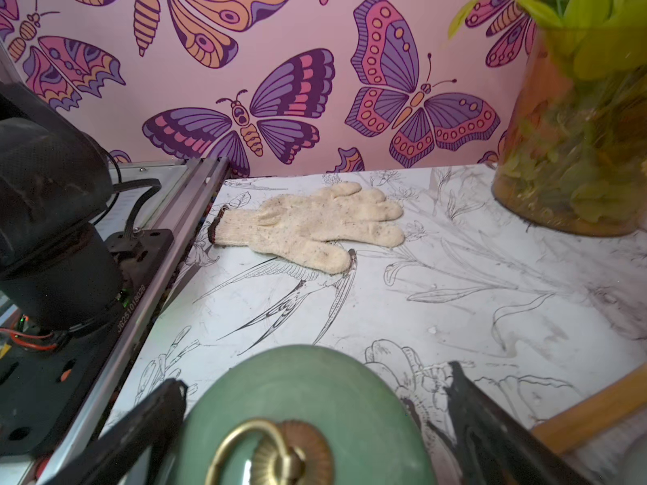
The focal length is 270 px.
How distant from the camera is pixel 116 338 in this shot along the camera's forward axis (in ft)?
0.675

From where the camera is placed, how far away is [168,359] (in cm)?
19.7

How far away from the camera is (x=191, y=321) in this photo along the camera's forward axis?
0.221 m

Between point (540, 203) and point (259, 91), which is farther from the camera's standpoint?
point (259, 91)

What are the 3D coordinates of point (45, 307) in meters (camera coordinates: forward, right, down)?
(0.179, -0.190, 0.041)

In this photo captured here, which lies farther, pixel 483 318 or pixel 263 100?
pixel 263 100

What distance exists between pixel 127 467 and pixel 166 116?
0.492 meters

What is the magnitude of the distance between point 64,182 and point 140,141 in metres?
0.370

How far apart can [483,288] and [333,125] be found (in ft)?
1.102

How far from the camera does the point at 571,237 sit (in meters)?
0.290

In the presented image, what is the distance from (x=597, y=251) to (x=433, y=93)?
0.301 meters

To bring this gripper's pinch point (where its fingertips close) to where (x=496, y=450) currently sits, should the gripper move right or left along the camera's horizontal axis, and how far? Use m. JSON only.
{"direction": "right", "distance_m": 0.049}

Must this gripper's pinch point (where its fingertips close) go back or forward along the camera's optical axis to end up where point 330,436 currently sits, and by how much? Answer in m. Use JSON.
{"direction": "back", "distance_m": 0.018}

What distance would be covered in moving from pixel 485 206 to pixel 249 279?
28.9 centimetres

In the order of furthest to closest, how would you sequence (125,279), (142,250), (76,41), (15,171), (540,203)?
(76,41)
(540,203)
(142,250)
(125,279)
(15,171)

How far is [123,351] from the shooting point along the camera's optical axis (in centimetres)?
19.8

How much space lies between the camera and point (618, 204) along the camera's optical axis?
268mm

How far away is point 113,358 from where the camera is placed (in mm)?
193

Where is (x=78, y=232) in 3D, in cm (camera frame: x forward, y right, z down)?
(19.1, -17.9, -0.7)

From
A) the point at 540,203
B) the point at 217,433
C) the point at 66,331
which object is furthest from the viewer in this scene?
the point at 540,203

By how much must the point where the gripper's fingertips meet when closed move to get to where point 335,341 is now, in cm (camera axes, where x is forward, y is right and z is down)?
(11.0, 1.2, 2.0)

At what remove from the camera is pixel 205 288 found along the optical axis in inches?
9.78

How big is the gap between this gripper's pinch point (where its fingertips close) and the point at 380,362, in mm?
110

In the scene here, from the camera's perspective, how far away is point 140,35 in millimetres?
372

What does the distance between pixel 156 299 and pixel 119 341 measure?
42 millimetres

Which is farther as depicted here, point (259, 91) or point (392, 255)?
point (259, 91)

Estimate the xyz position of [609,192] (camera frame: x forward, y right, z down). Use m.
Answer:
(0.265, 0.268, -0.044)
